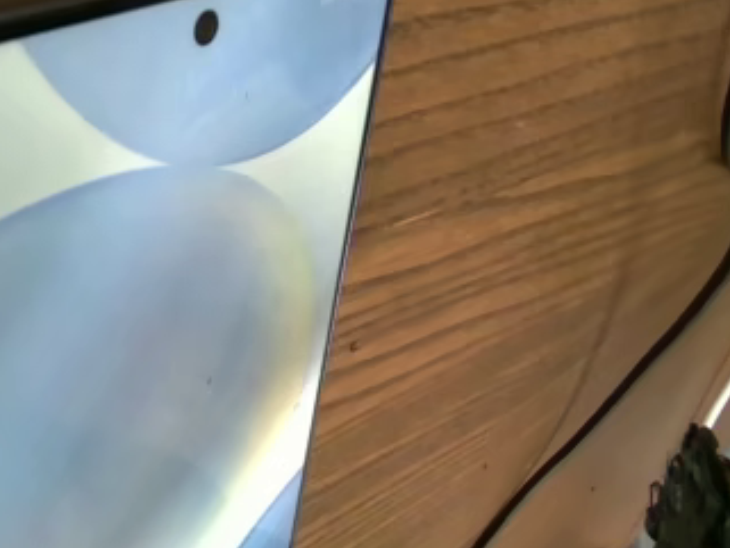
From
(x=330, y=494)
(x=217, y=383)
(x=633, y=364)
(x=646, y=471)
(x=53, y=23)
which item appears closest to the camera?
(x=53, y=23)

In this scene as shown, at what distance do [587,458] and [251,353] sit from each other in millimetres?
291

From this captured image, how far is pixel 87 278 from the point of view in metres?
0.07

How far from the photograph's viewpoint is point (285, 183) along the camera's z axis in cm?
9.4

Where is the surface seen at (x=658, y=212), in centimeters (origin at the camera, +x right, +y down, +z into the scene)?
(9.3, -2.0, 23.9)

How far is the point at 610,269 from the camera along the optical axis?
23.8 centimetres

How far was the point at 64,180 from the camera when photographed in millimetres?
67

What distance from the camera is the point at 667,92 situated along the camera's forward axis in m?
0.19

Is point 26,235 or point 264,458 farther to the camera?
point 264,458

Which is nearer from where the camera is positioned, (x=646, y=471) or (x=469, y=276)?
(x=469, y=276)

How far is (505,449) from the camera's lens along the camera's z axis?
26.2cm

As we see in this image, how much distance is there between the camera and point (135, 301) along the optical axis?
8.3cm

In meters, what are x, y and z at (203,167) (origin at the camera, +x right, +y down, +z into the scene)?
(-0.018, -0.012, 0.081)

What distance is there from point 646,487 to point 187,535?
0.49 m

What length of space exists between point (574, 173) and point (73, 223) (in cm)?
13.7

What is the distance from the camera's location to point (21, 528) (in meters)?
0.08

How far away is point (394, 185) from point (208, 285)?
0.05 meters

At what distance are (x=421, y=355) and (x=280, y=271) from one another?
3.10 inches

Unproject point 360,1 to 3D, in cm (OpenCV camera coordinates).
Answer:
(-0.1, -3.3, 8.7)

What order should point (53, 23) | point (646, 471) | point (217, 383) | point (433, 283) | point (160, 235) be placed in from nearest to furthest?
1. point (53, 23)
2. point (160, 235)
3. point (217, 383)
4. point (433, 283)
5. point (646, 471)

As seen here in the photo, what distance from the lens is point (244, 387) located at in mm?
112

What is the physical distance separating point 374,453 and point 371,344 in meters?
0.04

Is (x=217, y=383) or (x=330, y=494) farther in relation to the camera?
(x=330, y=494)
